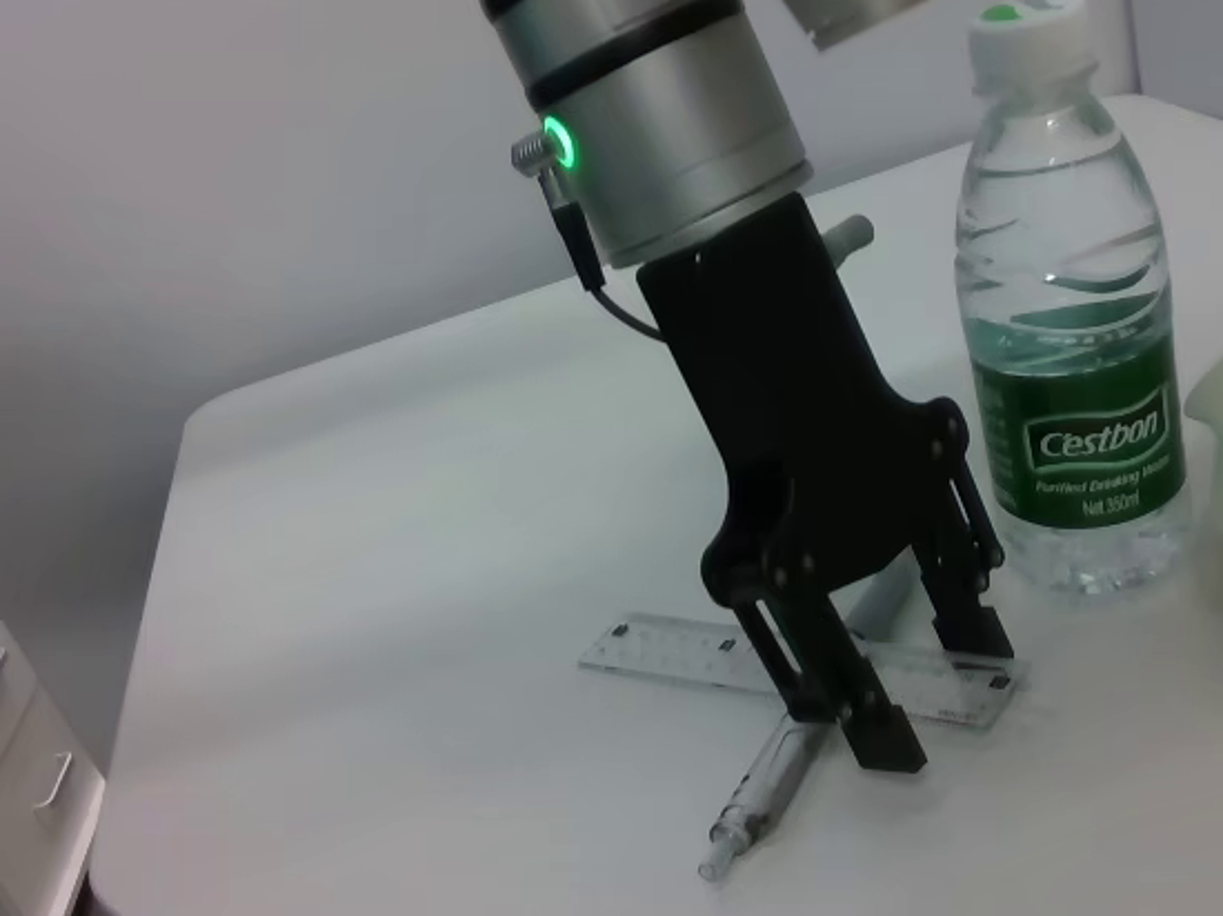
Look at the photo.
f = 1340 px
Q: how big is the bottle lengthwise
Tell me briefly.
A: End to end, the bottle spans about 179 mm.
